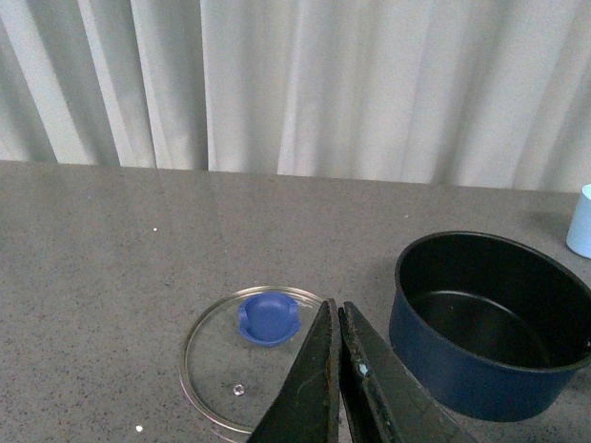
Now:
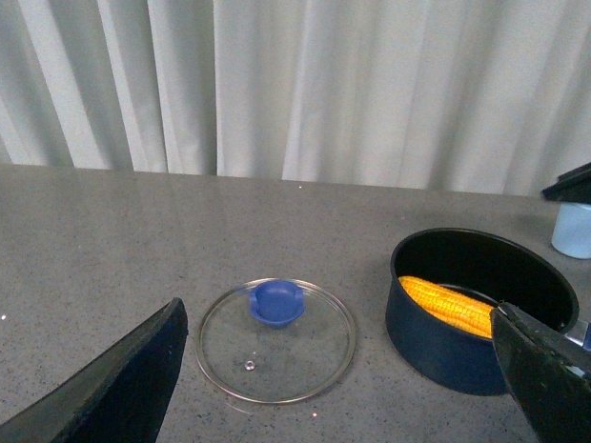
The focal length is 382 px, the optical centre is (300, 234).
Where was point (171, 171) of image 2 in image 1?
[159, 166]
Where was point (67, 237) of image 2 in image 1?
[45, 241]
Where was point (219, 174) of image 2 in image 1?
[211, 169]
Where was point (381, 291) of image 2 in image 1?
[384, 300]
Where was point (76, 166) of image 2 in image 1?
[59, 161]
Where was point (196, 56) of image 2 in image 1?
[183, 43]
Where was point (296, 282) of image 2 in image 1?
[292, 291]
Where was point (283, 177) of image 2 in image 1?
[278, 172]
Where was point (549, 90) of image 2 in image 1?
[564, 77]
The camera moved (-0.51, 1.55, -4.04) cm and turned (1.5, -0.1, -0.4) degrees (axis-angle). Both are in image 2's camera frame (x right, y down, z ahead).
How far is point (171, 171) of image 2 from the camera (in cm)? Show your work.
Same point in image 1: (159, 166)
Lens distortion: small
With the camera's turn undone = (159, 166) rotated by (-1.5, 0.1, 0.4) degrees = (161, 175)
Shift in x = 161 - 171 = -10 px
Pixels from centre = 161 - 300 = -139 px
Depth = (focal length · move right - pixels from centre · move ahead) / shift = (382 · (-0.51) - (-139) · (-4.04)) / (-10) = (-194.82 - 561.56) / (-10) = -756.38 / (-10) = 75.6 cm
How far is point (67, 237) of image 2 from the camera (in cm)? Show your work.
Same point in image 1: (45, 241)
Lens distortion: small
With the camera's turn undone = (45, 241) rotated by (-1.5, 0.1, 0.4) degrees = (46, 249)
Shift in x = 46 - 67 = -21 px
Pixels from centre = 46 - 300 = -254 px
Depth = (focal length · move right - pixels from centre · move ahead) / shift = (382 · (-0.51) - (-254) · (-4.04)) / (-21) = (-194.82 - 1026.16) / (-21) = -1220.98 / (-21) = 58.1 cm
